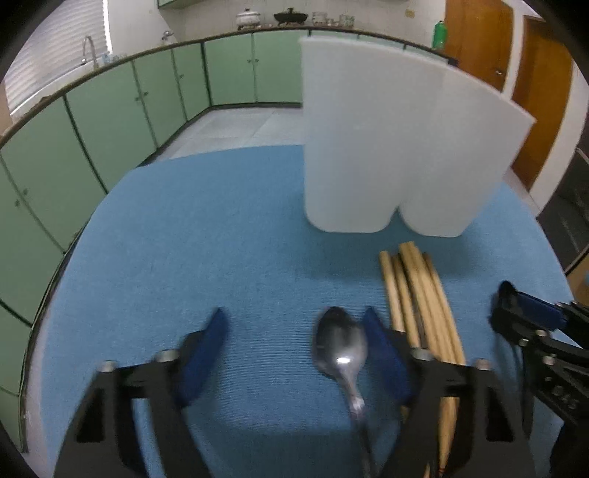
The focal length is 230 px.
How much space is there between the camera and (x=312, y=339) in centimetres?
11.8

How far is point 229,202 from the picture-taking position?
189mm

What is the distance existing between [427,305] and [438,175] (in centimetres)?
8.5

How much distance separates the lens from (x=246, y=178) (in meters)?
0.209

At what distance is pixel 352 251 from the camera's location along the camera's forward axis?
15.8 cm

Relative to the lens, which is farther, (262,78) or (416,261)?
(262,78)

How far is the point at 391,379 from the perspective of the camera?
7.4 cm

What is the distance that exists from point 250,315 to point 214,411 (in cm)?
6.3

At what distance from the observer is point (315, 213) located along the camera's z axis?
0.160 metres

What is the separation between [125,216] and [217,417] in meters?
0.203

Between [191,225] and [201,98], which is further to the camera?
[201,98]

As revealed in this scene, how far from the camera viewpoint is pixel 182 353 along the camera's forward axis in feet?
0.252

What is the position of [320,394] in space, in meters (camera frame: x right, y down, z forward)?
(0.014, 0.078, 0.102)

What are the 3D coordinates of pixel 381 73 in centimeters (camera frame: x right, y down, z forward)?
(3.5, -7.1, 6.5)

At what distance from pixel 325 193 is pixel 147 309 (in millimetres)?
144

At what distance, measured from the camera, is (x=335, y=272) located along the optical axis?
14.8 cm

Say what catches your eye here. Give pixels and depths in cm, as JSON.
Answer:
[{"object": "metal spoon", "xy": [342, 353], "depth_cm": 10.5}, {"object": "white two-compartment holder", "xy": [398, 147], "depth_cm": 9.6}]
